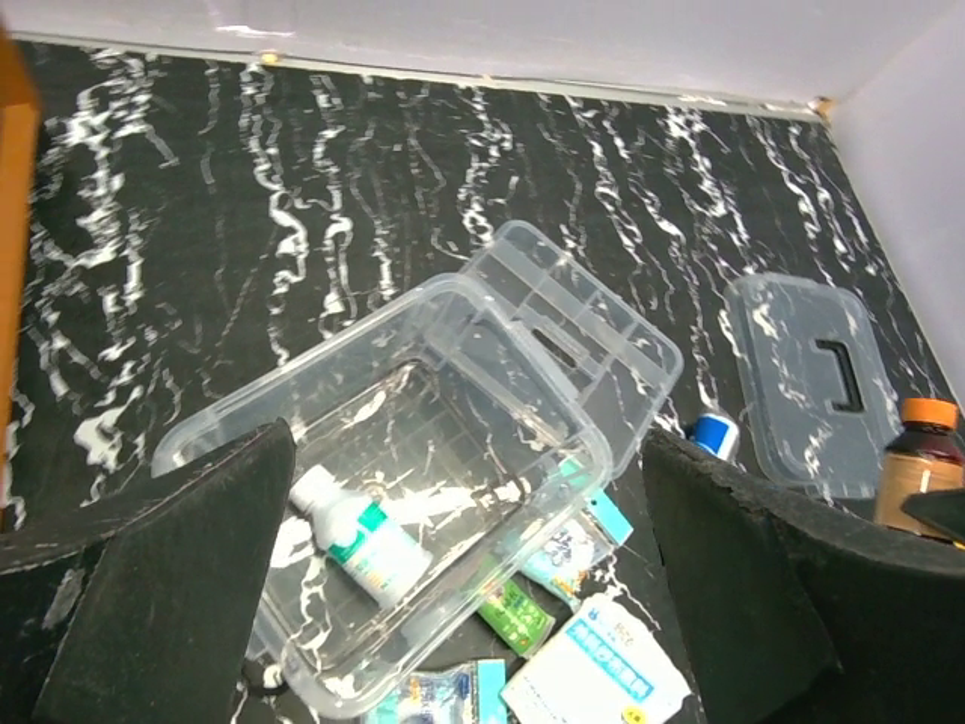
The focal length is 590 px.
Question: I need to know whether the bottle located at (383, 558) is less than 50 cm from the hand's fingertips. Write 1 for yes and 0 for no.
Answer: 1

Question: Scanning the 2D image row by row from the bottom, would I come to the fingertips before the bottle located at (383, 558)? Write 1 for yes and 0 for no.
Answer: 0

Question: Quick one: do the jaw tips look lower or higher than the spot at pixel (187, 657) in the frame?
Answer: higher

